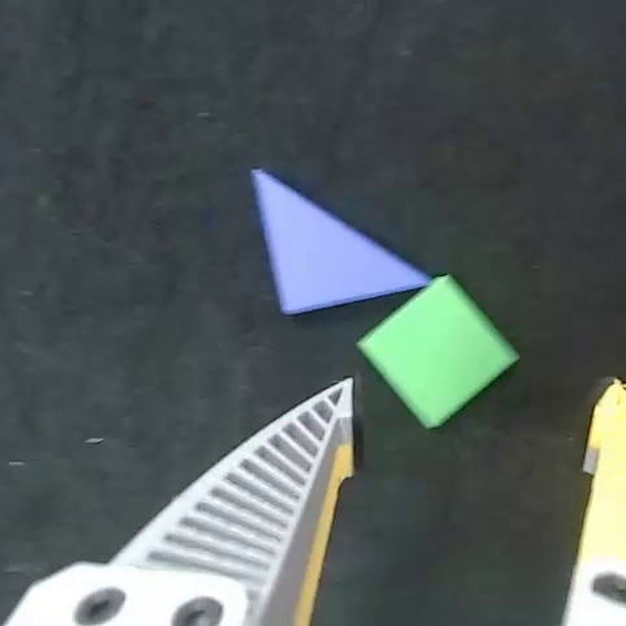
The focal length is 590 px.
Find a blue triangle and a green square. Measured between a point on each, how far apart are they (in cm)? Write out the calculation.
Blue triangle: at (326, 254), depth ~ 19.2 cm
Green square: at (440, 350), depth ~ 19.0 cm
Difference in the image plane ~ 4.8 cm
Depth difference = 19.2 - 19.0 = 0.2 cm
Straight-line distance = sqrt(difference in the image plane**2 + depth difference**2) = sqrt(4.8**2 + 0.2**2) = 4.8 cm
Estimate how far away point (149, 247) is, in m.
0.191
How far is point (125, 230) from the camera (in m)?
0.191
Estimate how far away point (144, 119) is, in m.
0.192
